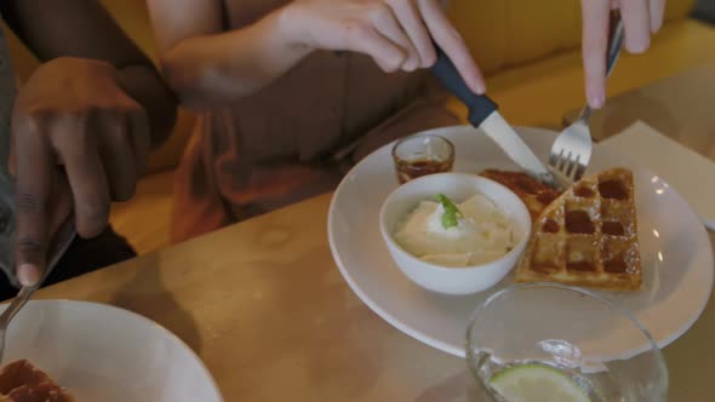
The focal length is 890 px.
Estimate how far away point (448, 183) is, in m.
0.646
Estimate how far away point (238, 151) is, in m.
0.887
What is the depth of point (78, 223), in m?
0.590
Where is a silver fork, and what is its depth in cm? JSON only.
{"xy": [579, 131], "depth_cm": 68.7}
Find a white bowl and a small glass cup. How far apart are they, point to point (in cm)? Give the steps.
White bowl: pixel (459, 195), depth ≈ 64.6 cm
Small glass cup: pixel (422, 156), depth ≈ 69.1 cm
Difference in the image plane ≈ 3.9 cm
Depth difference = 69.1 - 64.6 = 4.5 cm
Distance = sqrt(difference in the image plane^2 + depth difference^2) = sqrt(3.9^2 + 4.5^2) = 6.0 cm
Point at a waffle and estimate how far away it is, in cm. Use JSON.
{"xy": [587, 236], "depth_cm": 63.0}
